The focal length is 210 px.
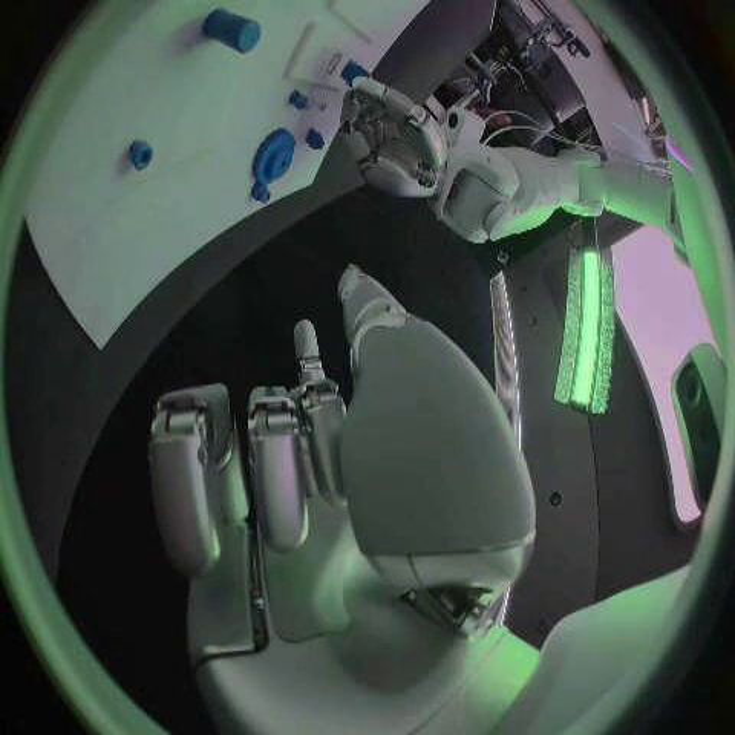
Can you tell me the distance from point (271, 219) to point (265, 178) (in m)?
0.160

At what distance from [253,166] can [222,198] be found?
0.152 ft

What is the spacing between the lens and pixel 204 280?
257 mm

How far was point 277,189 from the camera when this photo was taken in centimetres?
25.8

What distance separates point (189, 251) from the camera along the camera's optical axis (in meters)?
0.174

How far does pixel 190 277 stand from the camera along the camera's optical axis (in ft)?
0.718

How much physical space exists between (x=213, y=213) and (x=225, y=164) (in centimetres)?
5.2

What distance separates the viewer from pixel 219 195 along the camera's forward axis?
0.531 ft

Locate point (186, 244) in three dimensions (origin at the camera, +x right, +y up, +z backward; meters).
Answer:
(-0.192, 0.107, -0.161)

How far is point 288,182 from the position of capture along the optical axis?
0.271 m

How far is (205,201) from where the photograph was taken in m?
0.150

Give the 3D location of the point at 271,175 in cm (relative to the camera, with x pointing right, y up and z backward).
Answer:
(-10.8, 18.4, -19.3)

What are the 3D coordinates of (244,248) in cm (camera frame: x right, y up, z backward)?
(-21.4, 17.3, -31.8)

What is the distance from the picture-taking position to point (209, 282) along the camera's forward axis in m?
0.271

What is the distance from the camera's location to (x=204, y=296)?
27.9cm
